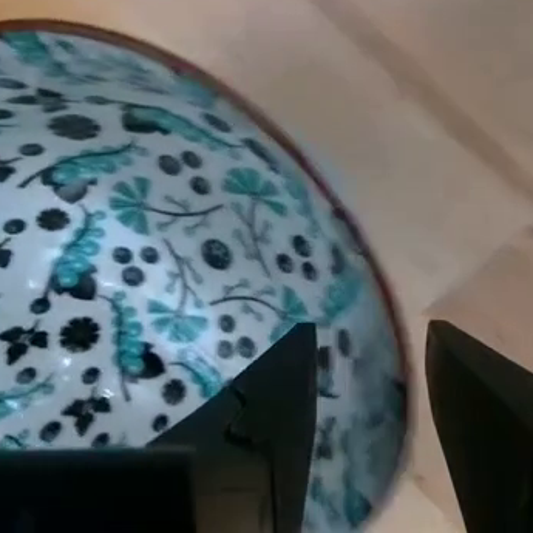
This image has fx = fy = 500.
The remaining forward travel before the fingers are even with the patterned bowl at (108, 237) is 32 mm.
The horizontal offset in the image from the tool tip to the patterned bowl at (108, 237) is 70 mm to the left.
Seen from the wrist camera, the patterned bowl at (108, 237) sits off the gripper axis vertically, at 13 mm up.
